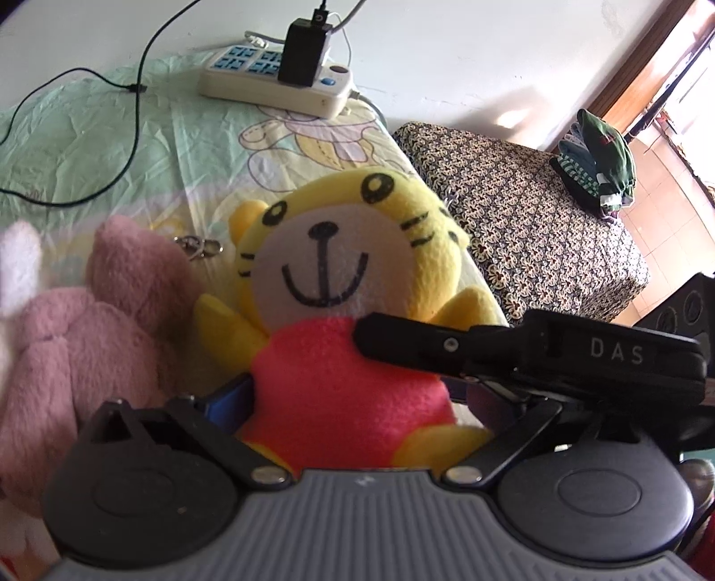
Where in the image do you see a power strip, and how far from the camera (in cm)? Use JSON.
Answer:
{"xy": [276, 85], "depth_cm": 27.0}

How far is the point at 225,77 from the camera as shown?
0.260 m

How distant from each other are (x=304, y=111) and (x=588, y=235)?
68.9cm

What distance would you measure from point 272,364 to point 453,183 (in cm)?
50.8

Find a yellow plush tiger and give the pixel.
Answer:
(321, 250)

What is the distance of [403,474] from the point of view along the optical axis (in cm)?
6.0

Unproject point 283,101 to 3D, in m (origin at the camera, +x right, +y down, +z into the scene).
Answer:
(-0.086, -0.198, 0.286)

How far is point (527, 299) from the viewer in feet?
1.524

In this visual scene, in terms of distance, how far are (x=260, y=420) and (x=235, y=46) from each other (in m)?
0.404

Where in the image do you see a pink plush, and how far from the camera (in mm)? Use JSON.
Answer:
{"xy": [90, 334], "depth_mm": 100}

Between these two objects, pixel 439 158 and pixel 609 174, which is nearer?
pixel 439 158

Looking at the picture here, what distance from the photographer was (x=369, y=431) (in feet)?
0.339

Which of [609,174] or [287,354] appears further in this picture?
[609,174]

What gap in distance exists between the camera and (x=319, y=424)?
10.6cm

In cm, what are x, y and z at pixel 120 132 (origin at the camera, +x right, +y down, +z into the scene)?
(-23.6, -15.7, 22.1)

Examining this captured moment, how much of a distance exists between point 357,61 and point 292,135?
0.307m

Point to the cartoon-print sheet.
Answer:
[90, 143]

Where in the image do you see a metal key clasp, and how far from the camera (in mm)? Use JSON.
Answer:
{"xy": [199, 246], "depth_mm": 200}

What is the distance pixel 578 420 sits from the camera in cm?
7.9

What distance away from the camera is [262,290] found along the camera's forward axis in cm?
13.4

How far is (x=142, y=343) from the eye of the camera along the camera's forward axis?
12.2cm

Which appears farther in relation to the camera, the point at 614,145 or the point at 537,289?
the point at 614,145
